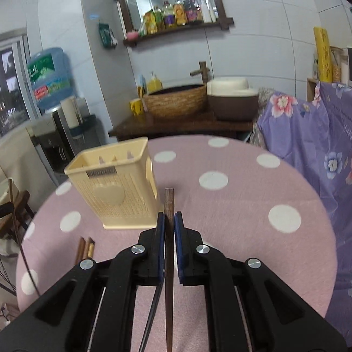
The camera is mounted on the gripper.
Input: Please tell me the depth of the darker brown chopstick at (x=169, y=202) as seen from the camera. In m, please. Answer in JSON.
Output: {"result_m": 0.135}
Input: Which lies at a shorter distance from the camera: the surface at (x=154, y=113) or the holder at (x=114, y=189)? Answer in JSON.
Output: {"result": "holder at (x=114, y=189)"}
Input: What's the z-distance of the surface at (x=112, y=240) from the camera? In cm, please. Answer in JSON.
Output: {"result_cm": 29.9}
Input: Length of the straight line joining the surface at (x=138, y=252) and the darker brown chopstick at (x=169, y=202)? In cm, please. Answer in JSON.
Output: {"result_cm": 6.9}
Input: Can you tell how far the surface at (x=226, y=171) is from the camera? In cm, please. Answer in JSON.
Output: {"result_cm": 41.5}
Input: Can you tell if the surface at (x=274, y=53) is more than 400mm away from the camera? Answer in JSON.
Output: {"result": true}
